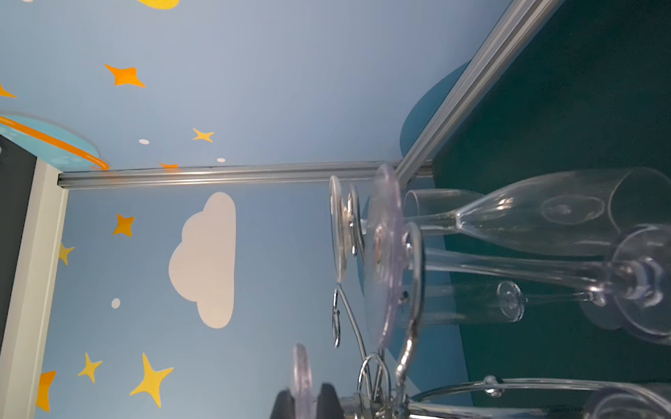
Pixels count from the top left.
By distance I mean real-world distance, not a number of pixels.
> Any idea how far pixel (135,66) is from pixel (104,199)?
about 47.7 cm
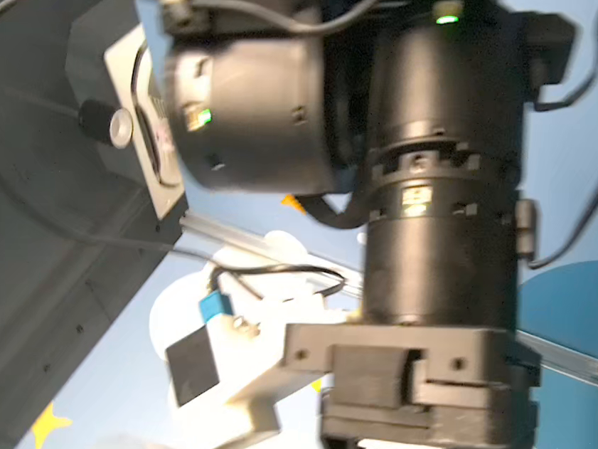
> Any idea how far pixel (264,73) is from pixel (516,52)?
about 7.8 cm
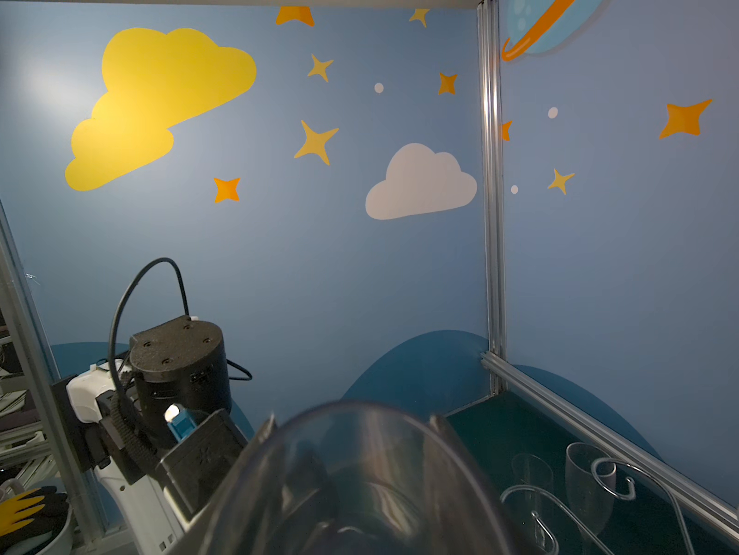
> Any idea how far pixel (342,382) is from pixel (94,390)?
about 51.4 cm
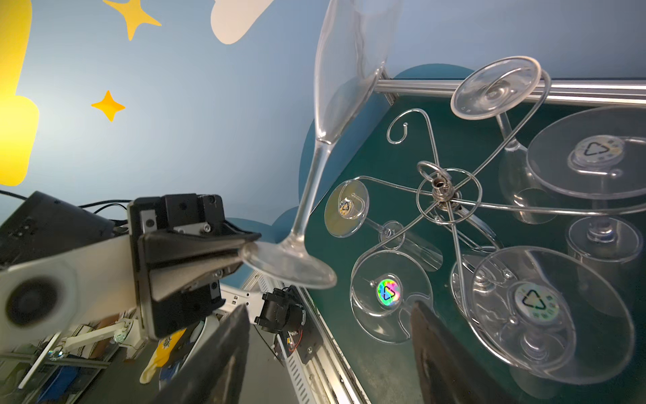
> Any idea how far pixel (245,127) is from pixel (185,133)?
about 16.4 cm
